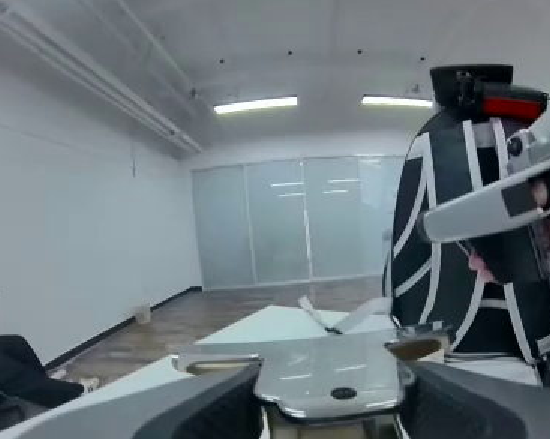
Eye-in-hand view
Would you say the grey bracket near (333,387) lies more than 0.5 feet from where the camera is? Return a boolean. false
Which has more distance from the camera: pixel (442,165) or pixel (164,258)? pixel (164,258)
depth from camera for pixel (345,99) 14.3 feet
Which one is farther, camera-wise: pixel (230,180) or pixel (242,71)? pixel (230,180)
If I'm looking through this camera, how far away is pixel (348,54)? 10.8 feet
